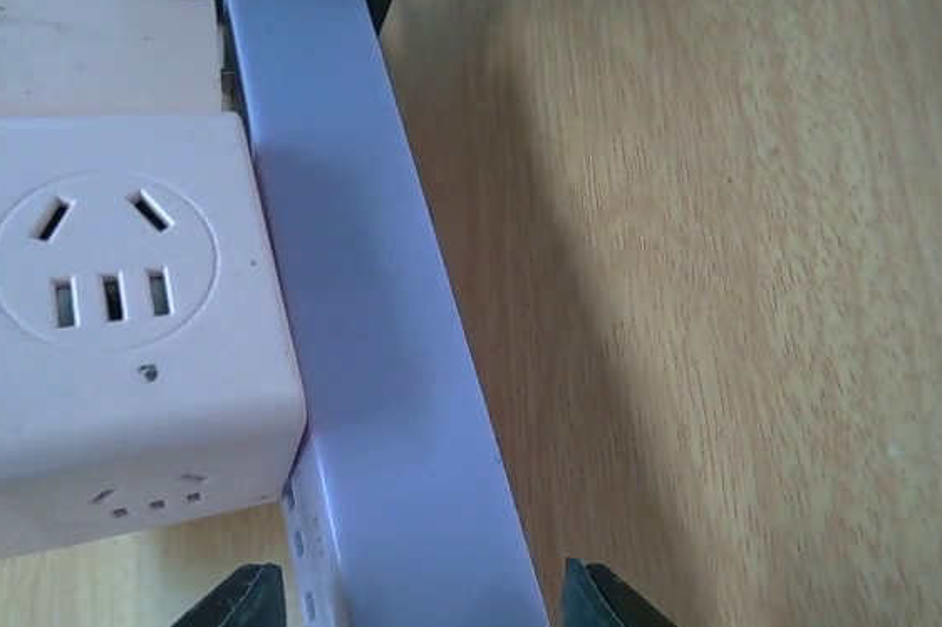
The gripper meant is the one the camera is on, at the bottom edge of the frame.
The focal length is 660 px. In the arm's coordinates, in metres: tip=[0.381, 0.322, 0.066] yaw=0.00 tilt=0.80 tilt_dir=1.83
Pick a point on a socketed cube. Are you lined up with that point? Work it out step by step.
Socketed cube: at (87, 304)
Where the gripper would land if it went straight down: (421, 599)
Error right in the picture ≈ -0.039 m
Error up in the picture ≈ 0.039 m
Picture right, in the arm's axes = (cos(yaw), sin(yaw)) = (cos(0.00), sin(0.00)) = (1.000, 0.000)
Picture up, in the arm's axes = (-sin(yaw), cos(yaw)) = (0.000, 1.000)
Move = error right * picture right + error up * picture up = -0.039 * (1.000, 0.000) + 0.039 * (0.000, 1.000) = (-0.039, 0.039) m
Goal = tip + move = (0.381, 0.322) + (-0.039, 0.039) = (0.342, 0.361) m
Length of the move = sqrt((-0.039)^2 + 0.039^2) = 0.055 m
Lined up (within 0.02 m)? 0.055 >= 0.02, so no
